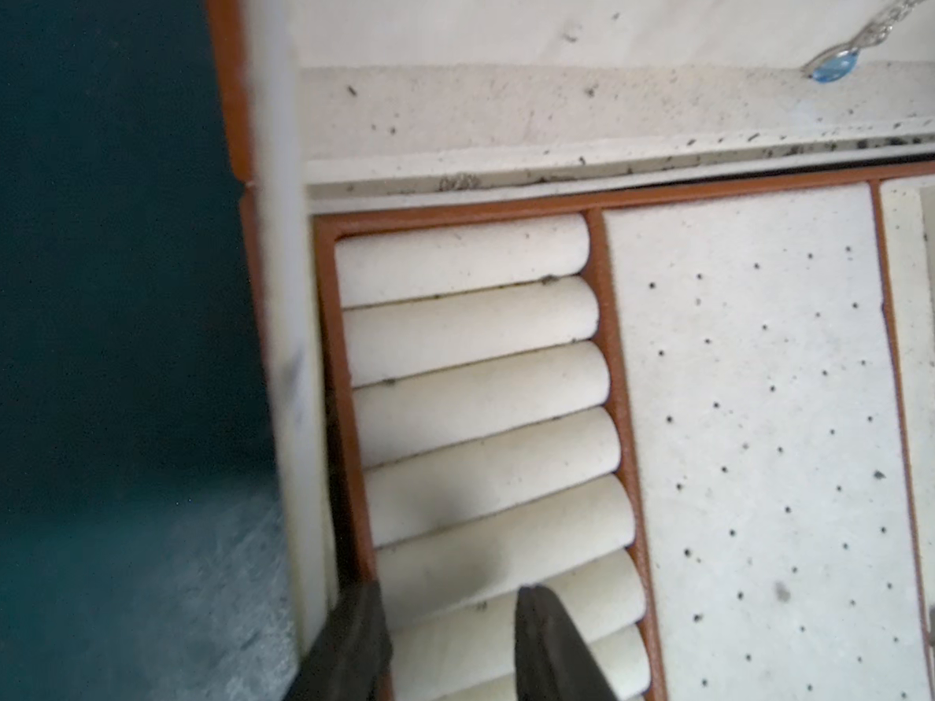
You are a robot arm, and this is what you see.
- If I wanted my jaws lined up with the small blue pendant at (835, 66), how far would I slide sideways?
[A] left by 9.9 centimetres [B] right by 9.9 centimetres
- B
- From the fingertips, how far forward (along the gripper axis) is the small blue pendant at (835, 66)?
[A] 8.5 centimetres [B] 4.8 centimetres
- A
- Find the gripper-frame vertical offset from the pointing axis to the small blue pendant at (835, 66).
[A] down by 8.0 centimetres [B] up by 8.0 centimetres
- B
